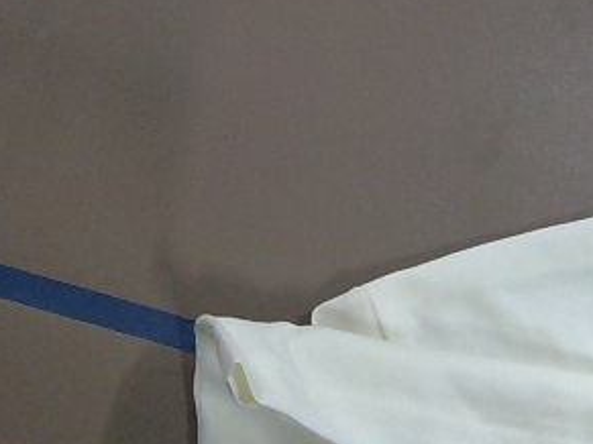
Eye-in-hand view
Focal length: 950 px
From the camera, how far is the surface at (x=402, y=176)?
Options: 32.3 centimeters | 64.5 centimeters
32.3 centimeters
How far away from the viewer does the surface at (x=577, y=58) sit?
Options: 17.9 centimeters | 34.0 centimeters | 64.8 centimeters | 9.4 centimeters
34.0 centimeters
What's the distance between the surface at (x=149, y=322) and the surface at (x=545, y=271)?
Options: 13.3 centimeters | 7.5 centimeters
13.3 centimeters
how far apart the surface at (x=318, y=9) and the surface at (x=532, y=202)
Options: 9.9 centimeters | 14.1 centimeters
9.9 centimeters
